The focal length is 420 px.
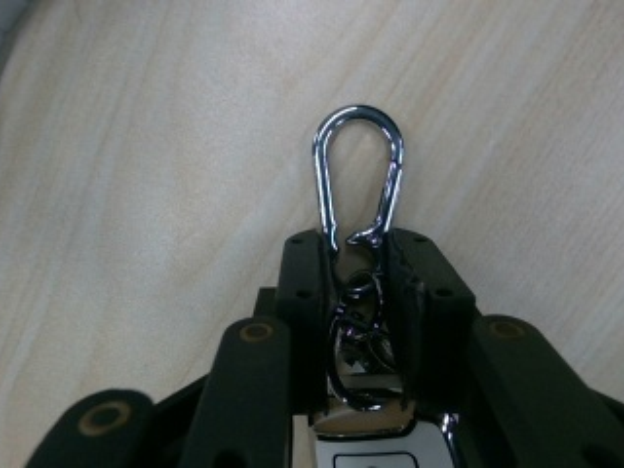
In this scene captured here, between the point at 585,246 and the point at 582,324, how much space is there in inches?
0.84

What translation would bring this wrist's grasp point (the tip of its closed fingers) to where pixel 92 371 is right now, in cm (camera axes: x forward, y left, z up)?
(0.7, 7.4, -3.1)

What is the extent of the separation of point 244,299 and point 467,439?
0.065 m

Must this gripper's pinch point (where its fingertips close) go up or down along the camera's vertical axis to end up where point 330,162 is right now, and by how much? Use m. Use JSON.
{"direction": "up", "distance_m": 0.025}

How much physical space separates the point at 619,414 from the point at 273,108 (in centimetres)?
9.1

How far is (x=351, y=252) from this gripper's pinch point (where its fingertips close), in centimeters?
2.0

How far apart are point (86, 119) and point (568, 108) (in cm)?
12.0

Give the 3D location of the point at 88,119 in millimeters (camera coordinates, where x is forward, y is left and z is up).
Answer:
(108, 56, 29)

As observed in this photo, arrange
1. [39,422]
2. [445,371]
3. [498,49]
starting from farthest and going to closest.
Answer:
[39,422], [498,49], [445,371]

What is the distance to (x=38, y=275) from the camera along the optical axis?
0.116 m

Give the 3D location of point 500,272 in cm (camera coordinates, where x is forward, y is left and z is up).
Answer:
(10.9, -4.9, -1.0)

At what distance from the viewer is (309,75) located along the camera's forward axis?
0.338 ft

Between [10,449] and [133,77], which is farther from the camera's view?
[10,449]

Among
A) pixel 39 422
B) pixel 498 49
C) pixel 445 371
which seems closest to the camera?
pixel 445 371

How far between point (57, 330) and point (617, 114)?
0.515 feet

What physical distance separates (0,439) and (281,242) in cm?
10.3

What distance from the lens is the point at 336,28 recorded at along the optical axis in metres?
0.101

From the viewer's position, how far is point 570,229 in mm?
106

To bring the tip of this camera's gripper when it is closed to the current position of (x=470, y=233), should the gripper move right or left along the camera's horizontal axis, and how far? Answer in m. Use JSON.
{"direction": "right", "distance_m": 0.029}

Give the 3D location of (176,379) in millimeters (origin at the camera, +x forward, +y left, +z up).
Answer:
(119, 38, -41)

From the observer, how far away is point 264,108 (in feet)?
0.345

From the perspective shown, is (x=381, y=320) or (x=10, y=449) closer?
(x=381, y=320)

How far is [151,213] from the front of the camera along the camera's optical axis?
0.111 meters

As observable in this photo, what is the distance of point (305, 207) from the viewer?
0.108m

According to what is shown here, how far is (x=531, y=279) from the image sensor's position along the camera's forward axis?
109 millimetres

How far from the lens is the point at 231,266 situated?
0.113m

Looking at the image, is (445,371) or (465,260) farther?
(465,260)
